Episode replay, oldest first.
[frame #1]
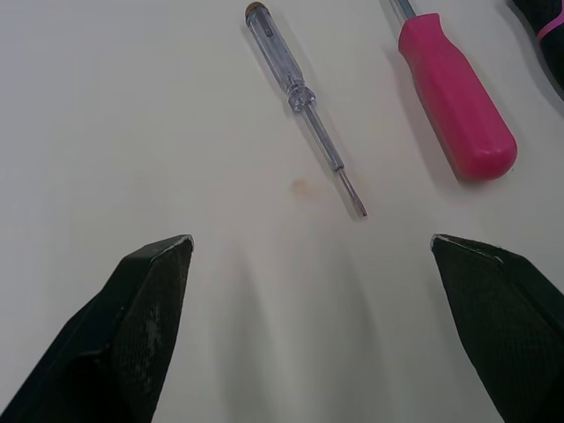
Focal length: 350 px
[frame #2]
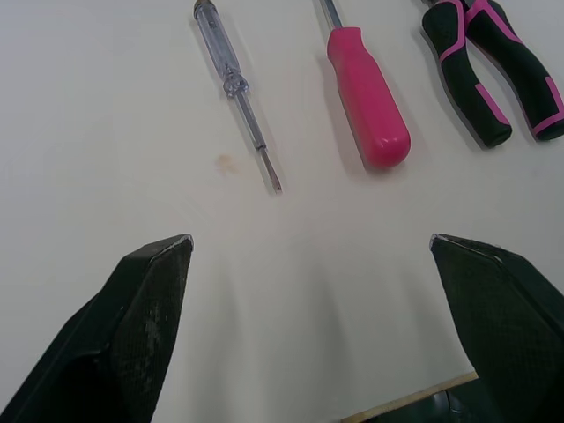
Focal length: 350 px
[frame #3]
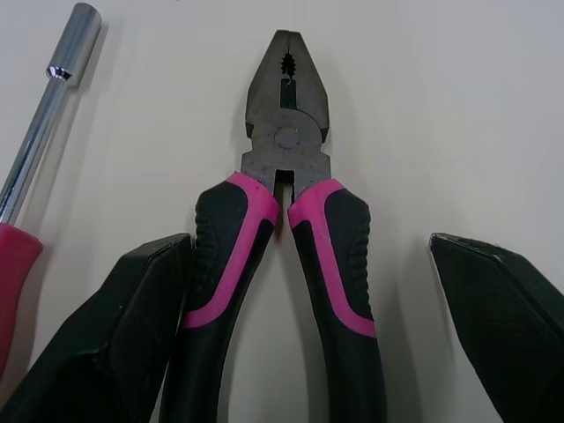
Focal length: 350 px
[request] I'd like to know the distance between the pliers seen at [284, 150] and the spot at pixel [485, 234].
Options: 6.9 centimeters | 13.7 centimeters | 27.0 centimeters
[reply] 6.9 centimeters
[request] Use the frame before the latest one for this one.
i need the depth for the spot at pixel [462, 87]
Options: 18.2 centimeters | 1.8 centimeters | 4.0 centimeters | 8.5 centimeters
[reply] 18.2 centimeters
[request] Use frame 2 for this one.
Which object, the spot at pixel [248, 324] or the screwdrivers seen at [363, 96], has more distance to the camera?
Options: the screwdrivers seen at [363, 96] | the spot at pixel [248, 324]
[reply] the screwdrivers seen at [363, 96]
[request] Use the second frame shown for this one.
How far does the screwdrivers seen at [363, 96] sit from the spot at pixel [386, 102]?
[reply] 1.2 centimeters
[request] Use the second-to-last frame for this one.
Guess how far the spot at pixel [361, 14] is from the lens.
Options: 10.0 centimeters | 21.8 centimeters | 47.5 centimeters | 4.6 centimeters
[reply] 21.8 centimeters
